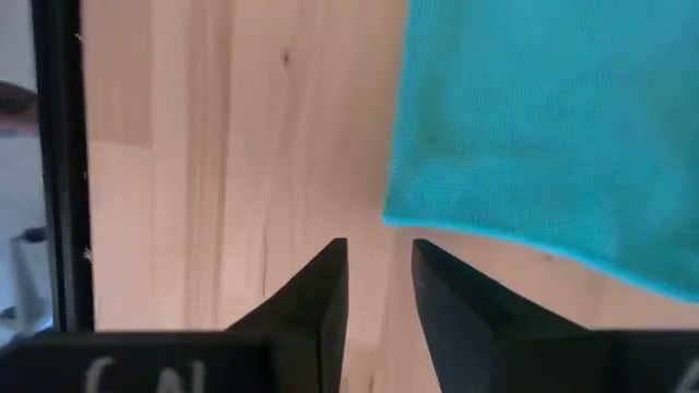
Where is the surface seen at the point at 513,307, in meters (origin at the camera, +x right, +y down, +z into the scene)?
(0.030, 0.021, 0.065)

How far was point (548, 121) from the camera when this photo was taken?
0.140m

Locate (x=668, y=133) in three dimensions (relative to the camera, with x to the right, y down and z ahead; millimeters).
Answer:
(119, -23, 131)

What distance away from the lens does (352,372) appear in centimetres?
18.9

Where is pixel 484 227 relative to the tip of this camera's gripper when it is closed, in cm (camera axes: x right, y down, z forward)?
(4.7, -0.5, 4.2)

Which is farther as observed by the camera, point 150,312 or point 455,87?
point 150,312

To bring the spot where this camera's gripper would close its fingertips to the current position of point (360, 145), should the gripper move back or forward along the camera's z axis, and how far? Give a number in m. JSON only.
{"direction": "forward", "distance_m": 0.056}

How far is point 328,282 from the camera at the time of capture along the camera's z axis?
75mm

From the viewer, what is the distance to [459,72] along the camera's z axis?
0.145m

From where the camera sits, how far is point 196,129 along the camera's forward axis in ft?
0.604

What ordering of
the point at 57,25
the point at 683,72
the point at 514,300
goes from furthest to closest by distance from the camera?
the point at 57,25
the point at 683,72
the point at 514,300

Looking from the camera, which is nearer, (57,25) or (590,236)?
(590,236)

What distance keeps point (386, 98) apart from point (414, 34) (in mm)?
28

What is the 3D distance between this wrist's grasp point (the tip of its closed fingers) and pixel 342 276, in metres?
0.028

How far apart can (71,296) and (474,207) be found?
0.824 feet

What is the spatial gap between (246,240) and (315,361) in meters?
0.141

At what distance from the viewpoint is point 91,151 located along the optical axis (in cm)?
20.3

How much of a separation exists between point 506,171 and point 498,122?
2.0 centimetres

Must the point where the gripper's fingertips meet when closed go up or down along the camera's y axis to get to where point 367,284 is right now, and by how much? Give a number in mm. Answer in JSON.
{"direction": "down", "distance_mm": 26}

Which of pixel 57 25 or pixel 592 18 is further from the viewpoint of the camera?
pixel 57 25

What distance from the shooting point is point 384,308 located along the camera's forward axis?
0.178 meters

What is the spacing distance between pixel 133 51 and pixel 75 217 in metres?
0.109

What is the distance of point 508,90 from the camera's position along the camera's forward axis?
0.464ft

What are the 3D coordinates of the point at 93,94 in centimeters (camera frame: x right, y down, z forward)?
(-14.1, -5.6, 19.5)

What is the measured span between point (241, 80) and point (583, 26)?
146mm

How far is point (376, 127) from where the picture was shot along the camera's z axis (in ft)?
0.531

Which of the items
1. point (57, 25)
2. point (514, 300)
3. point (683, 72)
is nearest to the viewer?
point (514, 300)
